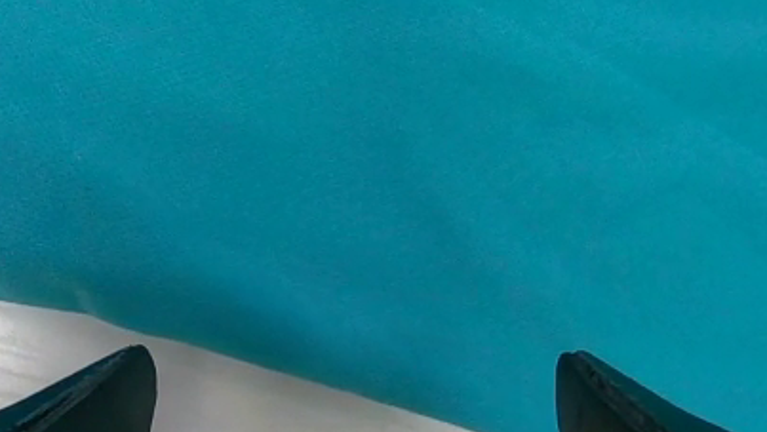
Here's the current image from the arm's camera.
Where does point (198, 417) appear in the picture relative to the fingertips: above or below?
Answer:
below
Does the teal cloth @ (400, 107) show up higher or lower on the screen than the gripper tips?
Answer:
higher
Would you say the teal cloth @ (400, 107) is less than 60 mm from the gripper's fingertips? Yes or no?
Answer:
no
